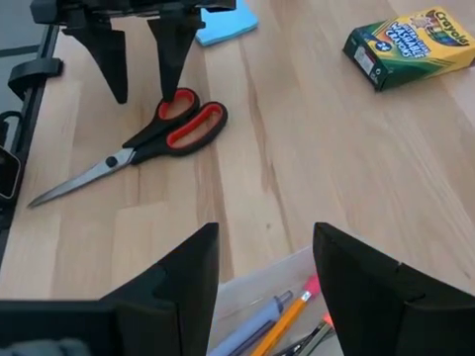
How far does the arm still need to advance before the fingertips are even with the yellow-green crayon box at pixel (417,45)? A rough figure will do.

about 24 centimetres

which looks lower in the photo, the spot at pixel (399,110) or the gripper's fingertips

the gripper's fingertips

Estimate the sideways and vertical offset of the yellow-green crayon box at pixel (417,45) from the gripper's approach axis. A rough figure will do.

right 17 centimetres / up 7 centimetres

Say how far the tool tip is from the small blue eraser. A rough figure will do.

about 34 centimetres

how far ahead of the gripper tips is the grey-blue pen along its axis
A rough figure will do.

about 7 centimetres

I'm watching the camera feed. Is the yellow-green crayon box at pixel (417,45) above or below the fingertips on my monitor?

above

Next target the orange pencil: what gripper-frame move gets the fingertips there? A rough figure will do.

right 4 centimetres / down 9 centimetres / forward 8 centimetres

